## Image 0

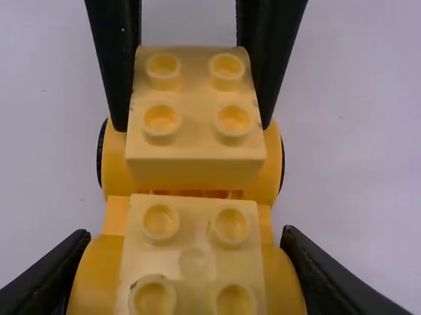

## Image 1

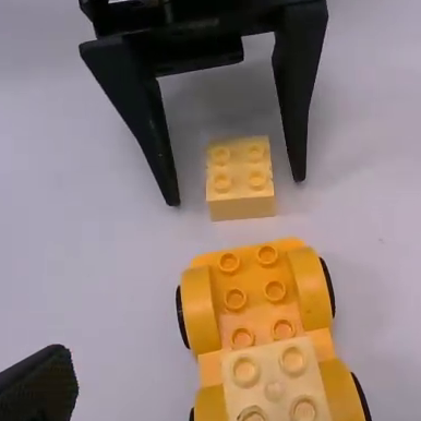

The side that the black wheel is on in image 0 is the left.
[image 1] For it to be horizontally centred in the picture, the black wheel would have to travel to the left.
